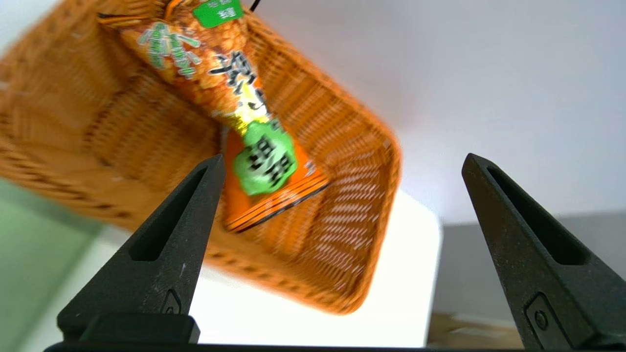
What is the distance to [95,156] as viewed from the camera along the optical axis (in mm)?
249

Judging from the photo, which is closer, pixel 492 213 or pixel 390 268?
pixel 492 213

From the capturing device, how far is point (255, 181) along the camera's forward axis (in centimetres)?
27.3

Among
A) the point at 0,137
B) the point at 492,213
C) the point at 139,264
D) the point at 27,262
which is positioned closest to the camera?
the point at 139,264

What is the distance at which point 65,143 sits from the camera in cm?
22.1

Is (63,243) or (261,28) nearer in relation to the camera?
(63,243)

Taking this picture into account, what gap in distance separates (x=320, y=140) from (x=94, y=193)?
226mm

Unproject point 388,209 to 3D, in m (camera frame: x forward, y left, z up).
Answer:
(0.314, -0.072, -0.031)

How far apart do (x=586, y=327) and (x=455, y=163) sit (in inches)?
13.58

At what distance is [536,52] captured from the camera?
0.805 ft

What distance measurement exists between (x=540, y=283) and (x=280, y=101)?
29.0cm

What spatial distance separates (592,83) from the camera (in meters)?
0.25

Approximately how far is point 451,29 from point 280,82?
0.16 metres

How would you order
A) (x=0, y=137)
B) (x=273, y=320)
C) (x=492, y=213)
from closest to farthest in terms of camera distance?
(x=492, y=213), (x=0, y=137), (x=273, y=320)

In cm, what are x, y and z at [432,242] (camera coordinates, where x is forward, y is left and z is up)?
(48.9, -18.0, -9.9)

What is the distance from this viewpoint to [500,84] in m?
0.28

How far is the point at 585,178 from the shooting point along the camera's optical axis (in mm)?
336

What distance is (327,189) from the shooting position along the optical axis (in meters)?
0.37

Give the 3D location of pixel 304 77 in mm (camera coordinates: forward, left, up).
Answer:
(306, 10, 97)

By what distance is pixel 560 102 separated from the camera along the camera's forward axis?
274mm

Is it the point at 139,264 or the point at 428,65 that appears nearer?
the point at 139,264

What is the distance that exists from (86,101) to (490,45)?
1.044 feet
